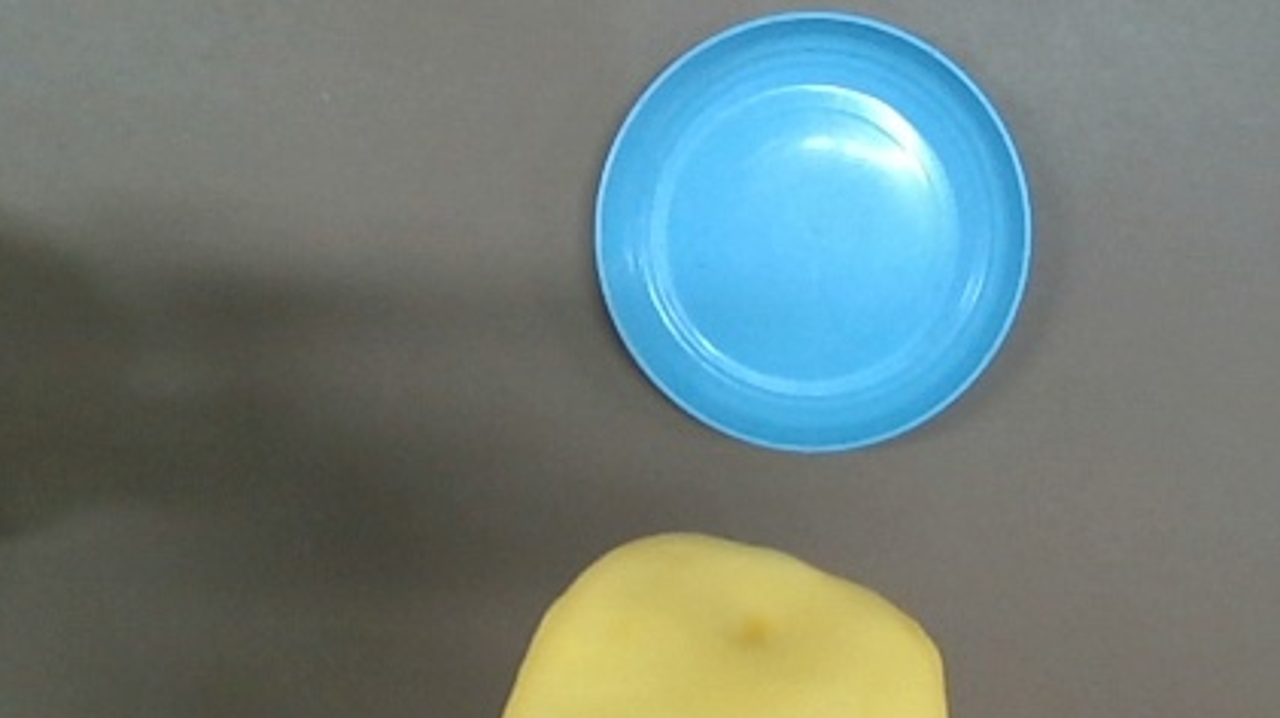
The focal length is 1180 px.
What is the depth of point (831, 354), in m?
0.557
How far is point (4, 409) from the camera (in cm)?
58.2
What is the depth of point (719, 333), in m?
0.556
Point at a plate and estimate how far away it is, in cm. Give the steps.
Location: (813, 214)
Endpoints: (813, 13), (813, 451)
Apparent size = 451 - 13 = 438 px
True size ≈ 19.8 cm
Distance = focal length · true size / apparent size = 1180 · 19.8 / 438 = 53.3 cm
